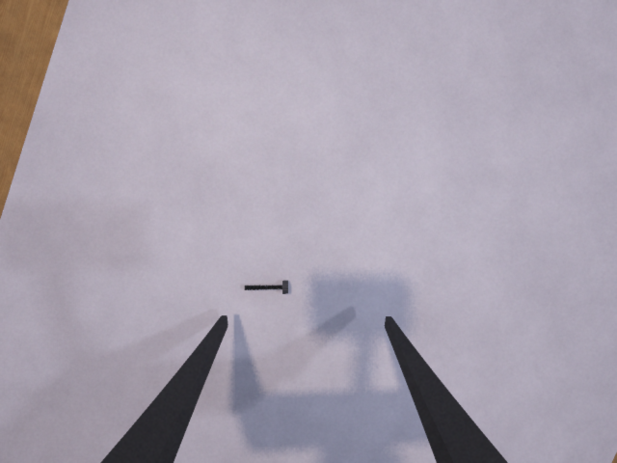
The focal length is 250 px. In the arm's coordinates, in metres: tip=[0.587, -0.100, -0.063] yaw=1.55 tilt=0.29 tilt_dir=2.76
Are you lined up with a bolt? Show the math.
Bolt: at (269, 287)
Spot straight below the gripper: (303, 308)
Offset right in the image ≈ -0.025 m
Offset up in the image ≈ 0.017 m
Image right, in the arm's axes = (cos(yaw), sin(yaw)) = (cos(1.55), sin(1.55)) = (0.021, 1.000)
Image up, in the arm's axes = (-sin(yaw), cos(yaw)) = (-1.000, 0.021)
Move = offset right × image right + offset up × image up = -0.025 × (0.021, 1.000) + 0.017 × (-1.000, 0.021) = (-0.018, -0.025) m
Goal = tip + move = (0.587, -0.100) + (-0.018, -0.025) = (0.569, -0.125) m
Distance to move = √((-0.018)² + (-0.025)²) = 0.031 m
Lined up (within 0.02 m)? 0.031 ≥ 0.02, so no
